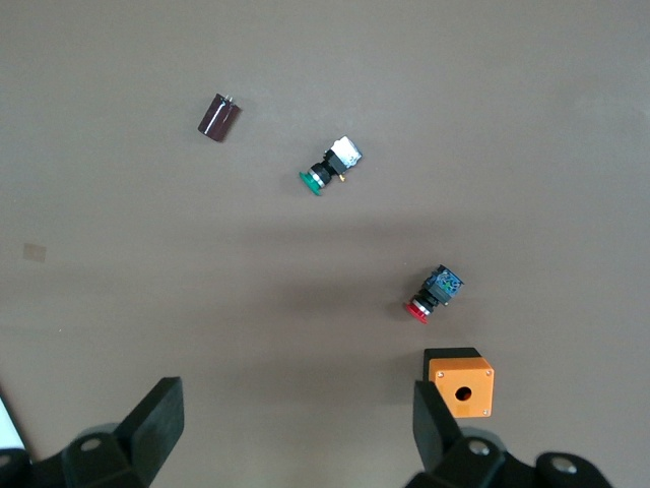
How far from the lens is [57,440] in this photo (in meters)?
0.596

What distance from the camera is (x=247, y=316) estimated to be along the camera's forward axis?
556 mm

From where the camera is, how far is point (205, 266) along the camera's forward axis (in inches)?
21.30

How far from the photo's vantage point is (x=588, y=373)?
577 mm

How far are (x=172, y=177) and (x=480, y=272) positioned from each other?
1.436 ft

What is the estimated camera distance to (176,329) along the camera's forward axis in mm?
560

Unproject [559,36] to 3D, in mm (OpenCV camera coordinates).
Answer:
(287, -260, 483)

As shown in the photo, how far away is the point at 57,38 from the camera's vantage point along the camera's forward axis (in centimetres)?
48.0

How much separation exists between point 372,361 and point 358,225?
0.202 meters

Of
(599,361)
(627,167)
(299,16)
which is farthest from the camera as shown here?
(599,361)

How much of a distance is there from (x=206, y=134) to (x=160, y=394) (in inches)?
15.96

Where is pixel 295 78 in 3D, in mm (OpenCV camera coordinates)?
(-41, -209, 491)

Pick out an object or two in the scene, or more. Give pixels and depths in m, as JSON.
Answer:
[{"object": "green-capped button", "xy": [331, 167], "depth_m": 0.490}, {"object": "red-capped button", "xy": [434, 293], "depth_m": 0.523}, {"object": "dark cylinder", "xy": [217, 116], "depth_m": 0.476}]

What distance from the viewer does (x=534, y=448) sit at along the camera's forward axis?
602 millimetres

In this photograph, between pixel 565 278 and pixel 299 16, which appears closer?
pixel 299 16

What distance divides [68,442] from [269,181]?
0.509m

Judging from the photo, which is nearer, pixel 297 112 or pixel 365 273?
pixel 297 112

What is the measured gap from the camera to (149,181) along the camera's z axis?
1.694 ft
